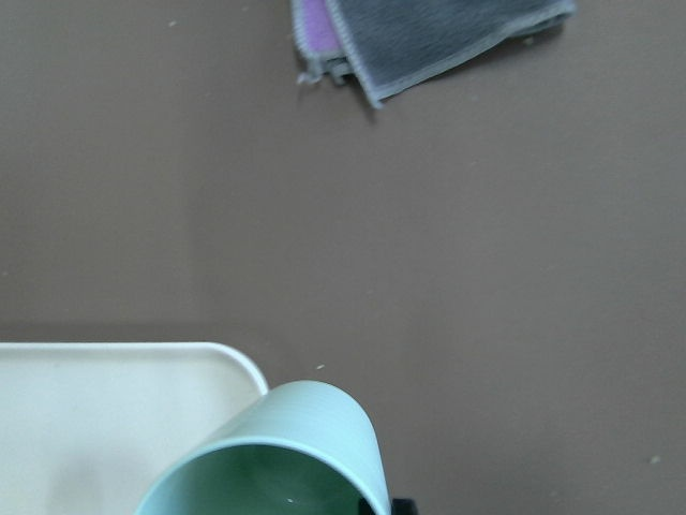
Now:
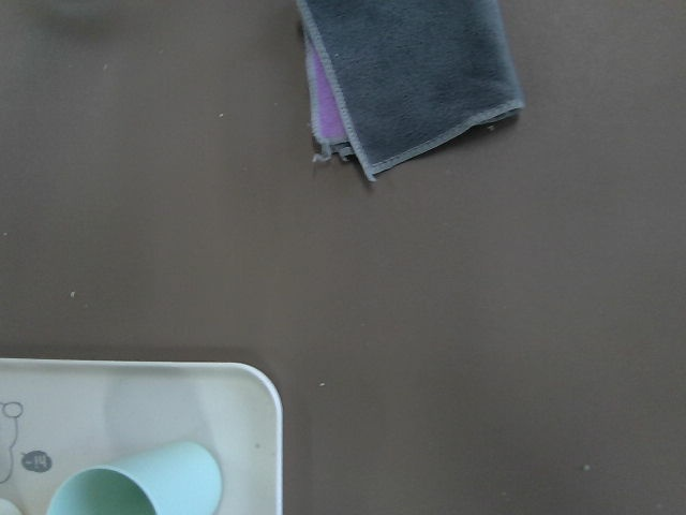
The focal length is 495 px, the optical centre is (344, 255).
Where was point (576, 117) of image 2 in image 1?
[635, 26]
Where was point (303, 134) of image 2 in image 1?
[284, 46]
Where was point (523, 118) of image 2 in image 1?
[572, 27]
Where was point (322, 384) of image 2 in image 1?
[316, 365]
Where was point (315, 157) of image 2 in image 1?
[301, 77]
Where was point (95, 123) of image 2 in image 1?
[4, 36]
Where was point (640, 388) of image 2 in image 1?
out of view
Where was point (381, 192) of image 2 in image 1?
[388, 123]
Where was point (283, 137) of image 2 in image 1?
[258, 53]
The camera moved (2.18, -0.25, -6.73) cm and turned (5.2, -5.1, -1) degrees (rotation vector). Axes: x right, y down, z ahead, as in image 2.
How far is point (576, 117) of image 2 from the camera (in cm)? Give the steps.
Match in image 1: (635, 26)
Lens distortion: small
With the camera's turn undone = (635, 26) rotated by (-5.2, 5.1, 1) degrees = (689, 73)
Parallax in x = 689 - 576 = 113 px
Pixels from centre = 689 - 344 = 345 px
Depth = (focal length × move right - pixels from centre × move ahead) / parallax = (495 × 2.18 - 345 × (-6.73)) / 113 = (1079.1 - (-2321.85)) / 113 = 3400.95 / 113 = 30.1 cm
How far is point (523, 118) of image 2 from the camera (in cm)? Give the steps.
Match in image 1: (572, 27)
Lens distortion: small
With the camera's turn undone = (572, 27) rotated by (-5.2, 5.1, 1) degrees = (622, 75)
Parallax in x = 622 - 523 = 99 px
Pixels from centre = 622 - 344 = 278 px
Depth = (focal length × move right - pixels from centre × move ahead) / parallax = (495 × 2.18 - 278 × (-6.73)) / 99 = (1079.1 - (-1870.94)) / 99 = 2950.04 / 99 = 29.8 cm
